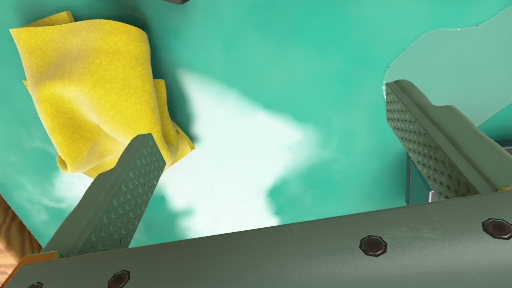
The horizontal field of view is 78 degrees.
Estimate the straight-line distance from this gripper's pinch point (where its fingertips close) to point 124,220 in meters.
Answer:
0.074

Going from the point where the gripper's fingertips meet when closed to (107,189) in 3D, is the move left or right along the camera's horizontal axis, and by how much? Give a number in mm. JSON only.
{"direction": "left", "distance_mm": 61}

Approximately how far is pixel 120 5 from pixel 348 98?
179 mm

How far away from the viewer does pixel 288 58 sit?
0.760 ft

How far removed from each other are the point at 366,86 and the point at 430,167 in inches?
5.64

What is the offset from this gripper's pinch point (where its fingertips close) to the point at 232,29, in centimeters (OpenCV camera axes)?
(-2.2, -7.3, 7.3)

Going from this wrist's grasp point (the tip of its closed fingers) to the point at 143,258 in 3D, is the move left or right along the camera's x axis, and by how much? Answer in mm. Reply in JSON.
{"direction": "left", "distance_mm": 29}

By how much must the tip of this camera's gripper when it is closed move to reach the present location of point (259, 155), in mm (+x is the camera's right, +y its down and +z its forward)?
(-2, 18, 126)

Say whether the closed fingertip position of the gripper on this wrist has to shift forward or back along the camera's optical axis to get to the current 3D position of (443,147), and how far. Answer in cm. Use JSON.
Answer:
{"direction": "back", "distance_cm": 5.8}

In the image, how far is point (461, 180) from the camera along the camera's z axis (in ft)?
0.279

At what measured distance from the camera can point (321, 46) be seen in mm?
225

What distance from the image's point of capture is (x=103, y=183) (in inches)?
4.85

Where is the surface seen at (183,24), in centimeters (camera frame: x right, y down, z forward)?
(-5.2, -8.6, 22.7)

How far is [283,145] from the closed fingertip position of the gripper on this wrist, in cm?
12.0

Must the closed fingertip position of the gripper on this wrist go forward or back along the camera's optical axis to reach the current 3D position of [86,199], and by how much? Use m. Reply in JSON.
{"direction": "back", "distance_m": 0.035}

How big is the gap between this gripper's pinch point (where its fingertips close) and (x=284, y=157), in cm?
12.8

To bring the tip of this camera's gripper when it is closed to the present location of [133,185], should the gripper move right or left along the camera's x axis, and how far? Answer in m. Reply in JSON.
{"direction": "left", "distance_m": 0.056}

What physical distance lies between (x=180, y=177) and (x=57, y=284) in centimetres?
23.6

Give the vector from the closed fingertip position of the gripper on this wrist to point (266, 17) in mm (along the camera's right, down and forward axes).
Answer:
(2, -79, 66)

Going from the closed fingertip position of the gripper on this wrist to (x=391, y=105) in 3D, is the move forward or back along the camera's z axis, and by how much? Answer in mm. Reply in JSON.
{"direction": "back", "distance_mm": 19}
